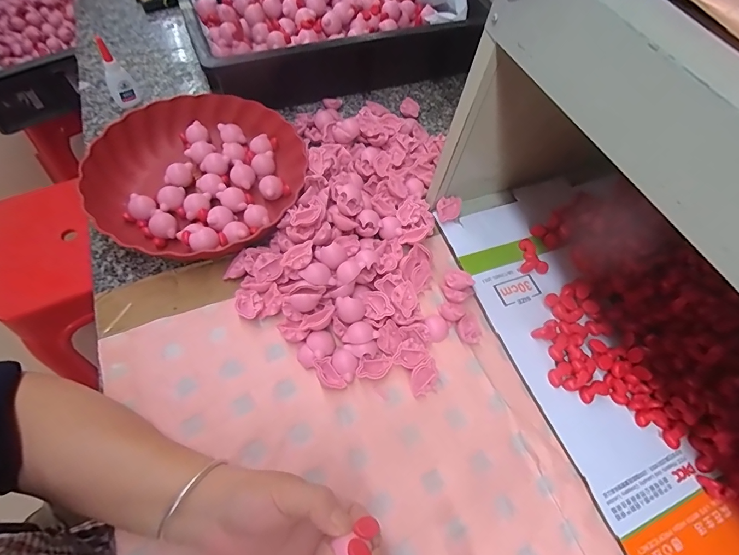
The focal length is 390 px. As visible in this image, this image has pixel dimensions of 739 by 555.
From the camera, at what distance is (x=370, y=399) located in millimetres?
373

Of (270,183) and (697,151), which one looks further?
(270,183)

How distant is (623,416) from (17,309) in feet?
2.80

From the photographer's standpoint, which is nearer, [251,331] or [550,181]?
[251,331]

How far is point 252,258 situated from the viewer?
1.323 ft

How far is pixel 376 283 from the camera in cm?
39.8

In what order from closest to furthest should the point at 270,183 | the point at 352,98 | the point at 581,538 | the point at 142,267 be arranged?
the point at 581,538
the point at 142,267
the point at 270,183
the point at 352,98

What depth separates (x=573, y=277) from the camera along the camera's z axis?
0.45 m

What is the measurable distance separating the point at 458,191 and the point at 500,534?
349 millimetres

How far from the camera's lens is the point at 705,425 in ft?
1.19

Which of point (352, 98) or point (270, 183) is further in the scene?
point (352, 98)

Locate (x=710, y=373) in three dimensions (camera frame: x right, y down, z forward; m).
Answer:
(0.337, 0.095, 0.383)

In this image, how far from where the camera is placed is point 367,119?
1.717 ft

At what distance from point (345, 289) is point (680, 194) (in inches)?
10.54

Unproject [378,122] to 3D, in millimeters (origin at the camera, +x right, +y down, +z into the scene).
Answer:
(12, -210, 528)

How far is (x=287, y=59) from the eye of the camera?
0.51 meters

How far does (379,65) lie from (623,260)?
1.397 ft

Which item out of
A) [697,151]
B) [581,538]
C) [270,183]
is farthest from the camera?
[270,183]

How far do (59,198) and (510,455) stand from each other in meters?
0.84

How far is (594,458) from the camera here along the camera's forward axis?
1.150 feet

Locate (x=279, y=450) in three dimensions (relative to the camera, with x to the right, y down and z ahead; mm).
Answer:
(-80, 153, 342)

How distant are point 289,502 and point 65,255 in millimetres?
698

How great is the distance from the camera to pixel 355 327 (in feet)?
1.25
